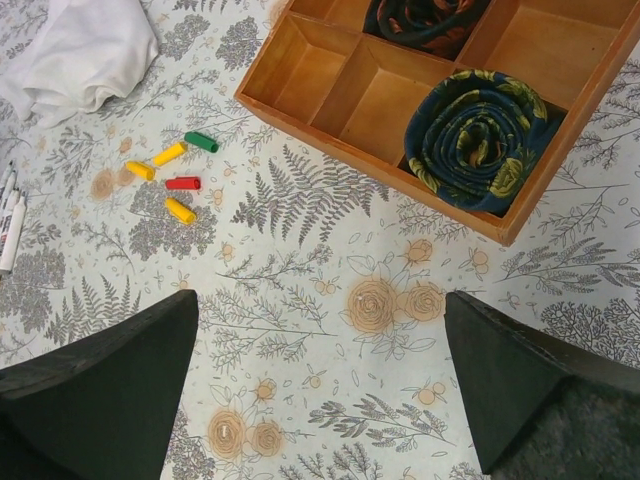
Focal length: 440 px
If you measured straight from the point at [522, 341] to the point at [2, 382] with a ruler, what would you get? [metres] 0.100
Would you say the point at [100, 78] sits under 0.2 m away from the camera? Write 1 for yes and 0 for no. 0
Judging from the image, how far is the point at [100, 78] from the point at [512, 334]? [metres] 0.527
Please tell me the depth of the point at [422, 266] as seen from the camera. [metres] 0.330
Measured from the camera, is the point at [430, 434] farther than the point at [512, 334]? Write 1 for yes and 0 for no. 1
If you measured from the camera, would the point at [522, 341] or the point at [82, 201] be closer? point at [522, 341]
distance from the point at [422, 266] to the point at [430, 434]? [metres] 0.120
